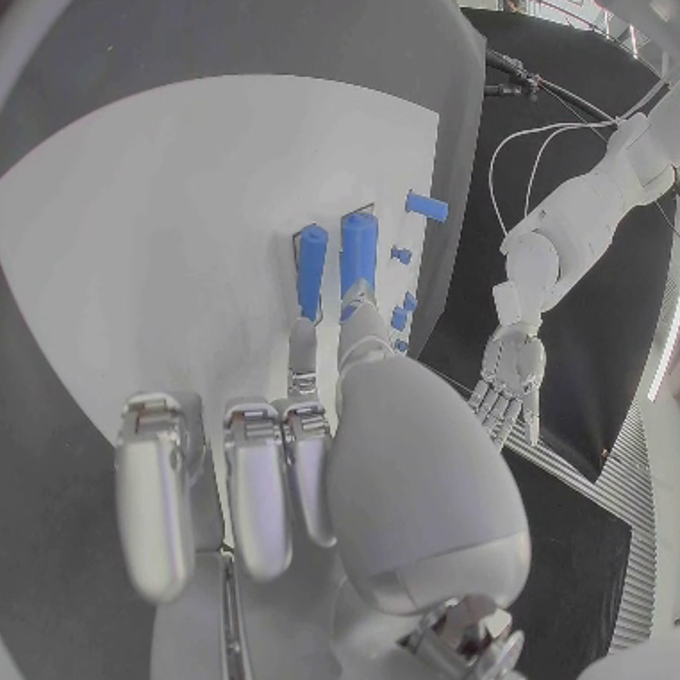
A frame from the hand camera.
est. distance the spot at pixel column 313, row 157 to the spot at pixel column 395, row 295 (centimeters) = 19.2
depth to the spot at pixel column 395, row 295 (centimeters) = 29.6
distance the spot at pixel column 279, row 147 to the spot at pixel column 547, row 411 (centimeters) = 126.3
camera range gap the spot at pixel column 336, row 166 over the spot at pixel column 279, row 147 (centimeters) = 3.6
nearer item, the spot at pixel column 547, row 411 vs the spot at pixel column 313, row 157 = spot at pixel column 313, row 157
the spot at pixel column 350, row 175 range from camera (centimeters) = 16.0
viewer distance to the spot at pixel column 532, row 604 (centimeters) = 47.1
